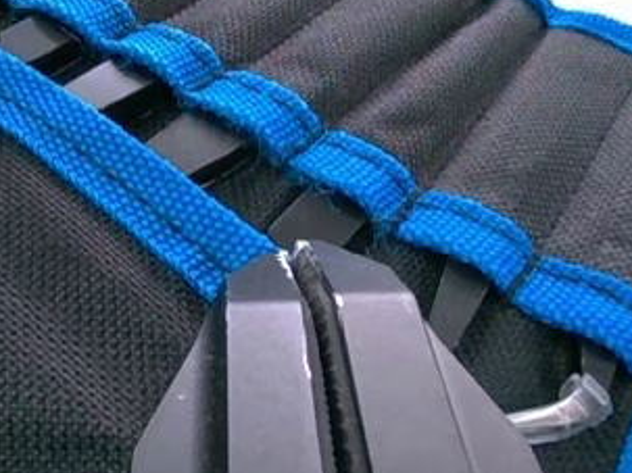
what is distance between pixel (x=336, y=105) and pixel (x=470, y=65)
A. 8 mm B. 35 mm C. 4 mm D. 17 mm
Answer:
B
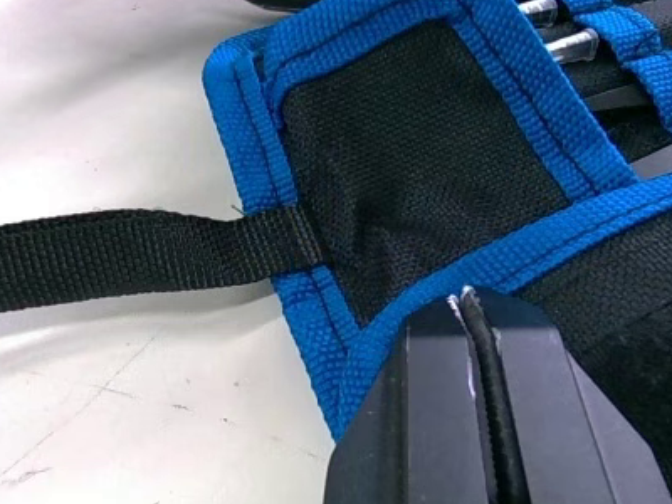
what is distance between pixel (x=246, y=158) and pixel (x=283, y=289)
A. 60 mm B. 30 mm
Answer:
B
